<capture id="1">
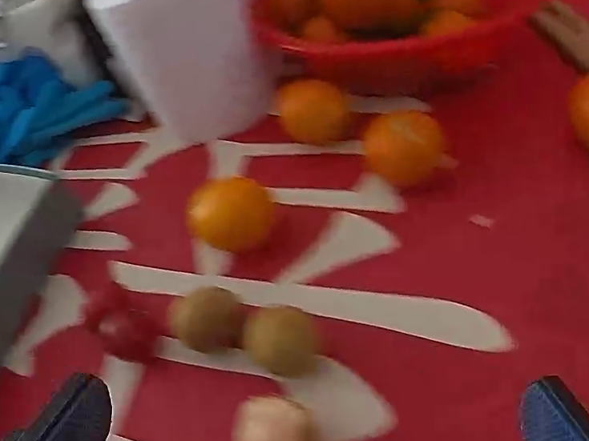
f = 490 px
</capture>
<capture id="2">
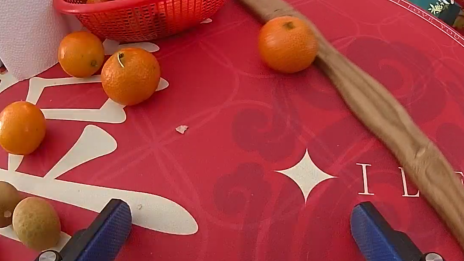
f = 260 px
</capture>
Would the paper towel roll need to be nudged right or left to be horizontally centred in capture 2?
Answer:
right
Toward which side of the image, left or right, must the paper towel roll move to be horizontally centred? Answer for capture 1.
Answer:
right
